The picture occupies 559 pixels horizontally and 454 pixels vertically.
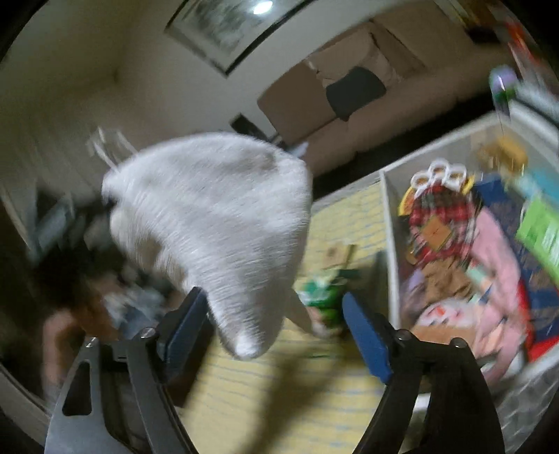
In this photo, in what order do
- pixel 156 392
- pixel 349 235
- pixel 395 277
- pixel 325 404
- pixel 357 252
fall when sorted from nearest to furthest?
pixel 156 392 → pixel 395 277 → pixel 325 404 → pixel 357 252 → pixel 349 235

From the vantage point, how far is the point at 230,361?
1.457 ft

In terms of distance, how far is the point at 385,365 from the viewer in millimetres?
62

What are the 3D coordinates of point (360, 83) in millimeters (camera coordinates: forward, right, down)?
(995, 512, -892)

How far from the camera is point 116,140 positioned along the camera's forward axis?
112.5 cm

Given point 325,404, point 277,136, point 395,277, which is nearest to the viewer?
point 395,277

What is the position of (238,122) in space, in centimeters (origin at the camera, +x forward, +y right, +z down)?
(169.4, -31.5, -96.3)

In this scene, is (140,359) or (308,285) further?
(308,285)

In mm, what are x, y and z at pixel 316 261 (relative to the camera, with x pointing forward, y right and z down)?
(486, 95, 65)

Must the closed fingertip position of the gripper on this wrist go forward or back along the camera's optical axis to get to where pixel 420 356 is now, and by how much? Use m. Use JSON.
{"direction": "back", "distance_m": 0.070}

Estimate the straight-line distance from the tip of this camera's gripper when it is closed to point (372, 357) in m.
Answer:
0.07

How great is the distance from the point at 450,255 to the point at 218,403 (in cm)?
51.7

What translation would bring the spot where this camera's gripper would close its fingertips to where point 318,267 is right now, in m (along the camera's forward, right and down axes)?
(0.337, 0.094, 0.040)

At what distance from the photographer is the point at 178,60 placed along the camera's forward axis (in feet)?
4.81

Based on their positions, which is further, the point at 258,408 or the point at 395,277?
the point at 258,408

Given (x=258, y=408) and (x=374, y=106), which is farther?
(x=374, y=106)

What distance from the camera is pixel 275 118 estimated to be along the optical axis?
155.3cm

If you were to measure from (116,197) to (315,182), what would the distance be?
1.09 meters

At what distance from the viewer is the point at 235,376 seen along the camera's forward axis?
39.5cm

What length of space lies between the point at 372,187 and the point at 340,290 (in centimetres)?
30.1

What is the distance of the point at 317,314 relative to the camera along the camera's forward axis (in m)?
0.36

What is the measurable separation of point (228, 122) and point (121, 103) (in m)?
1.47

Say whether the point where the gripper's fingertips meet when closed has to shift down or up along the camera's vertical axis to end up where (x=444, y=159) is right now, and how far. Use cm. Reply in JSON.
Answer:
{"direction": "up", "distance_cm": 15.9}

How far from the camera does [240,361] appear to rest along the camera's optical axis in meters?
0.42

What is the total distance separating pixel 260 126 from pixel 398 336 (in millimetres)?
1962

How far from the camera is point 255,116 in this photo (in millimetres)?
1707

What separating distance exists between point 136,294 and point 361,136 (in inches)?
56.51
